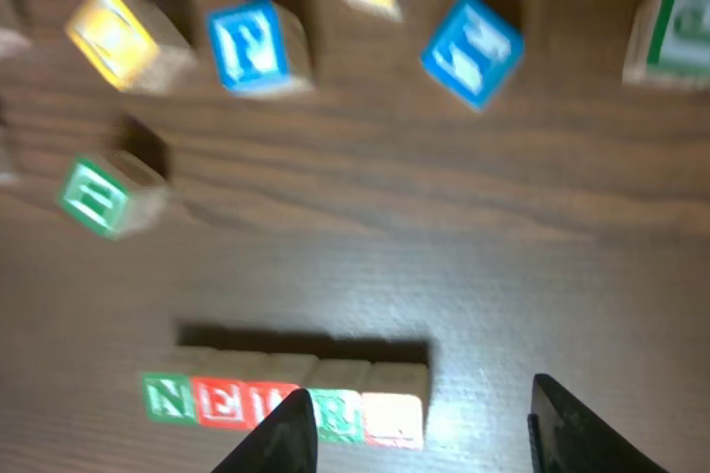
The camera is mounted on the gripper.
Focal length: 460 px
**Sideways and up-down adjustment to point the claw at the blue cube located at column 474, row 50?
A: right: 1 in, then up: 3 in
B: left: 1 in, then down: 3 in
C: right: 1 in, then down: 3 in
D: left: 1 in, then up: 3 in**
A

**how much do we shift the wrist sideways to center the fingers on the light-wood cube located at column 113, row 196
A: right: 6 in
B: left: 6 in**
B

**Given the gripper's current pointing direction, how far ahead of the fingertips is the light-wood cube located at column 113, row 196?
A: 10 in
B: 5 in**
B

